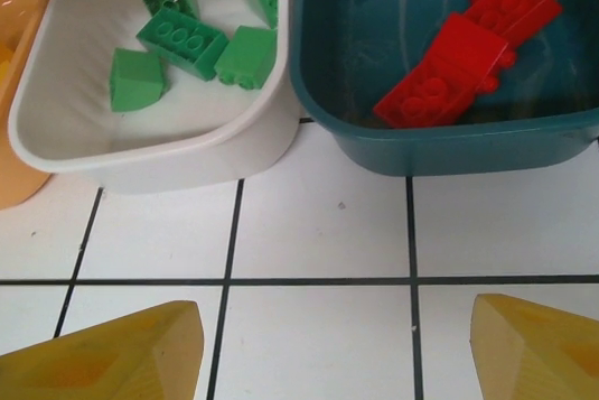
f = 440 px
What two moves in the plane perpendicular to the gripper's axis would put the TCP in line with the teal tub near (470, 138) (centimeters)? 5.6 cm right, 0.1 cm up
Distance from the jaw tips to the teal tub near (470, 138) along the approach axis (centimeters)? 9.4 cm
